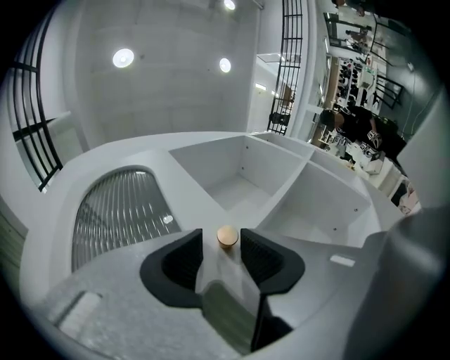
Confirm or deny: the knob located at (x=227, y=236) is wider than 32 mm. no
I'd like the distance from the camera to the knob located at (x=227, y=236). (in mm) ~100 mm
